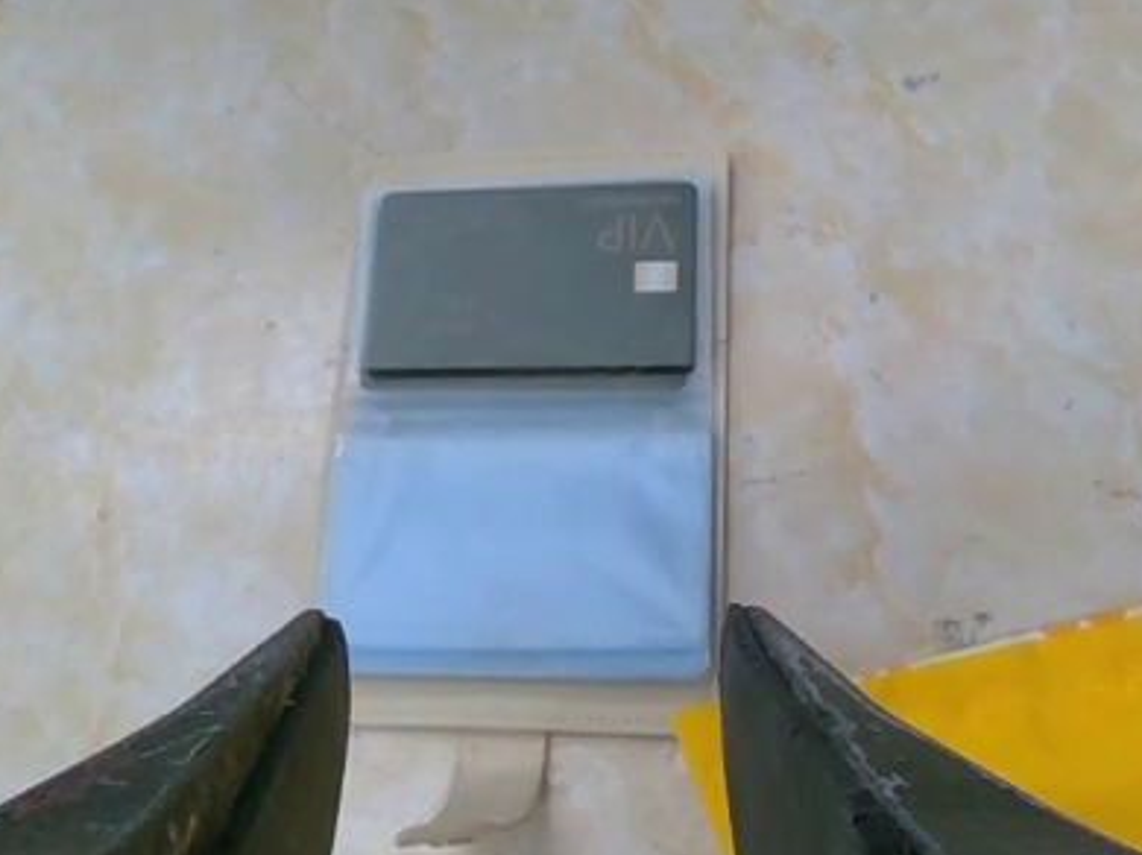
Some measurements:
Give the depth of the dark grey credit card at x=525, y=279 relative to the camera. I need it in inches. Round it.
13 inches
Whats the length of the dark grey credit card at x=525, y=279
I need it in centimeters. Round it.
9 centimeters
